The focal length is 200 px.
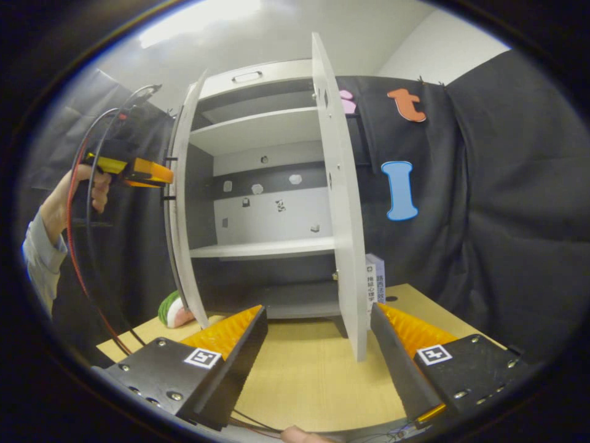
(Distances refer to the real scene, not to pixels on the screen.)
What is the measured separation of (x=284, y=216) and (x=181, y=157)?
1.527 feet

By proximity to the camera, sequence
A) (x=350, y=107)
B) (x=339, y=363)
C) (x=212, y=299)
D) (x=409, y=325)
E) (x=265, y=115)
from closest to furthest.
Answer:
1. (x=409, y=325)
2. (x=339, y=363)
3. (x=265, y=115)
4. (x=212, y=299)
5. (x=350, y=107)

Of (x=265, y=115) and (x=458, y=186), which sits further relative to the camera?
(x=458, y=186)

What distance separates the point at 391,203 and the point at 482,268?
55.6 centimetres

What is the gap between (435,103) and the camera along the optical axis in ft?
2.096

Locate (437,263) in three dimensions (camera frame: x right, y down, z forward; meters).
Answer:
(0.618, 0.208, 0.679)

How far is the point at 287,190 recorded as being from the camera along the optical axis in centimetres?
69.4

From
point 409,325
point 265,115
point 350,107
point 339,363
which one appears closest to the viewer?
point 409,325

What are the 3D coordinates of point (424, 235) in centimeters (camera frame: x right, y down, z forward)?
(53.5, 6.3, 68.8)

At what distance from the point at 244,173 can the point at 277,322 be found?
61.1 cm

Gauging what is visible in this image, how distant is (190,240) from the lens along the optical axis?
0.572 meters

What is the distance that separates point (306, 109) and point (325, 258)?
1.869 ft

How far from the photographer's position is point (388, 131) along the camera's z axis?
0.702 m

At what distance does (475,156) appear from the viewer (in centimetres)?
55.3

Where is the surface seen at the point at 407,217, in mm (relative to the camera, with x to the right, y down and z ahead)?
(449, -21, 702)

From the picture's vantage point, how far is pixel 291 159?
2.270 ft

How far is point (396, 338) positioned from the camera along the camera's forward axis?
0.082 meters

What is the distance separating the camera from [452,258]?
2.163 ft

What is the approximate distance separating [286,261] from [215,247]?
26.9cm

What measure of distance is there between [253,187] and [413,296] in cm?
76.4

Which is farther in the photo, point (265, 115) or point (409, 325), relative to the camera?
point (265, 115)

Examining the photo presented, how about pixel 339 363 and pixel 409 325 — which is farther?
pixel 339 363

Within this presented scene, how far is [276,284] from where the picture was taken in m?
0.732
